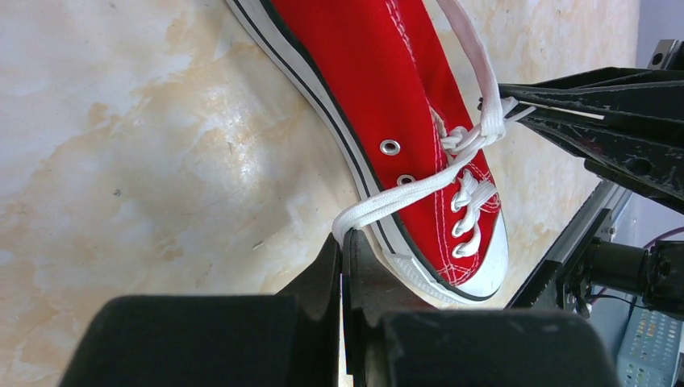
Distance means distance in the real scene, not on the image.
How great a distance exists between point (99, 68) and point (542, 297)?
17.88 inches

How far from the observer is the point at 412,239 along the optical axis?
0.171 m

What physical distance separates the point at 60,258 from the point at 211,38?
0.090 meters

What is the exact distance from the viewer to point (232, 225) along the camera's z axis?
0.145 metres

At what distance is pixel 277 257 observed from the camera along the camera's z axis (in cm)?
16.1

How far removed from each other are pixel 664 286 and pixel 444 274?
38.2cm

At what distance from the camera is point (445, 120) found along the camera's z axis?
0.514 feet

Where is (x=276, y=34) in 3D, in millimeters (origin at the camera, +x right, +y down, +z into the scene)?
(-26, -57, 124)

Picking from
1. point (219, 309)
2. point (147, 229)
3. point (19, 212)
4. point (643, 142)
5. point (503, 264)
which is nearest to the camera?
point (219, 309)

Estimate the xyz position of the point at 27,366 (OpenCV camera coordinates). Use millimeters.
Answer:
(-99, 54, 107)

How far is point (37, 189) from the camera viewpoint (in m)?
0.103

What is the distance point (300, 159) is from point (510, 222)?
0.241 metres

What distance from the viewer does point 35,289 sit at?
0.347ft

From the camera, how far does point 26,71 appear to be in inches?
3.84

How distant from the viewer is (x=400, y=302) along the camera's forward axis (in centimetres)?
7.8

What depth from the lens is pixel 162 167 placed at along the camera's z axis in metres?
0.124

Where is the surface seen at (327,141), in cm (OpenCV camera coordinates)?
(-1.0, -2.6, 17.1)

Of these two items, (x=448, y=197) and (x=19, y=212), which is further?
(x=448, y=197)

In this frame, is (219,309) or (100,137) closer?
(219,309)

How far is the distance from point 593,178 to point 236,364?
1.880ft

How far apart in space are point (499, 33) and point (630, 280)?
37.5 centimetres

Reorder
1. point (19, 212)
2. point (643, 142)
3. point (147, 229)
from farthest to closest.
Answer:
point (643, 142)
point (147, 229)
point (19, 212)
